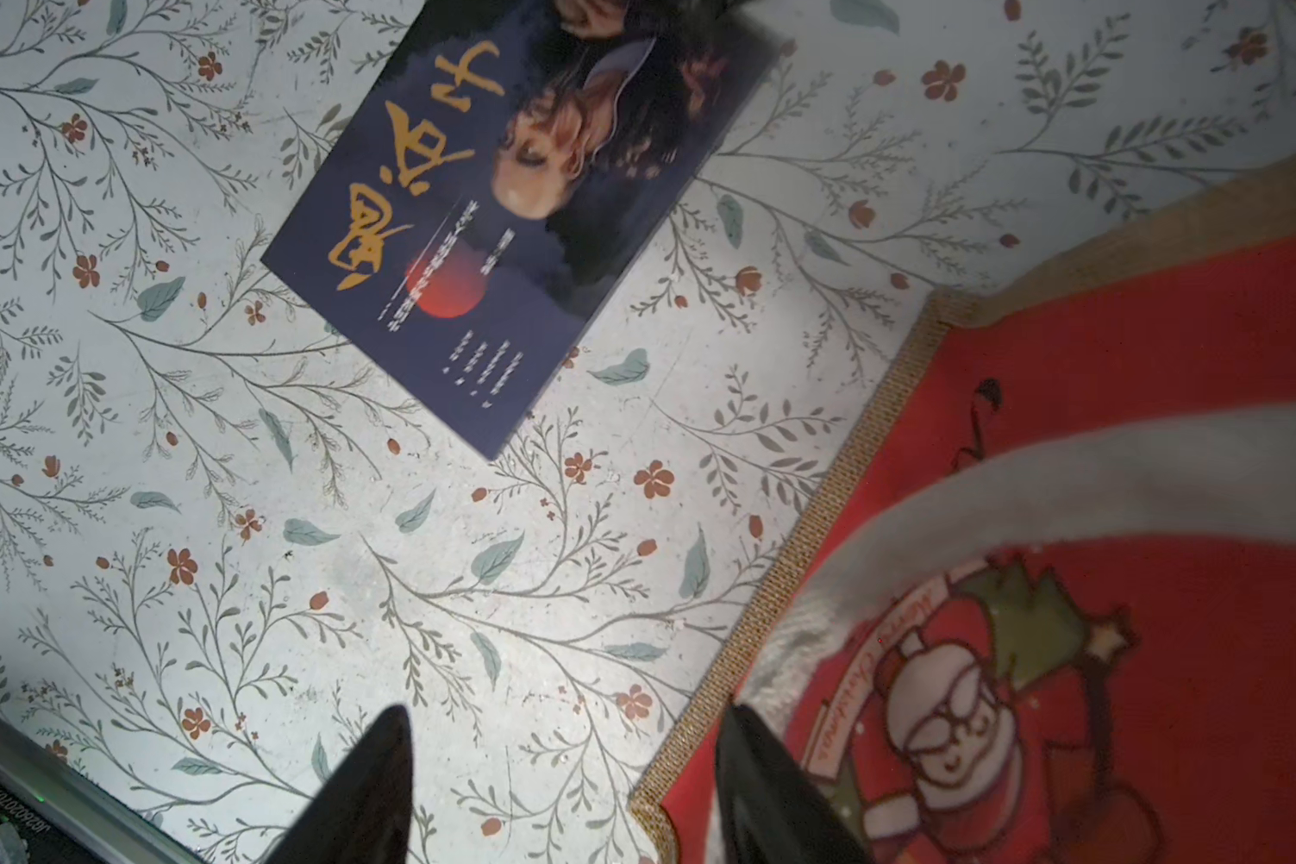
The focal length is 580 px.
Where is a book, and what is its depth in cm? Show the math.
Position in the image: (528, 139)
Endpoints: (379, 76), (636, 254)
Size in pixels = √((636 − 379)² + (254 − 76)²) = 313 px
True size ≈ 15.6 cm
Distance = focal length × true size ÷ size in pixels = 580 × 15.6 ÷ 313 = 28.9 cm
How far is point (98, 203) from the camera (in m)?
0.320
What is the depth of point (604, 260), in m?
0.273
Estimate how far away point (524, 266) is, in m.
0.279
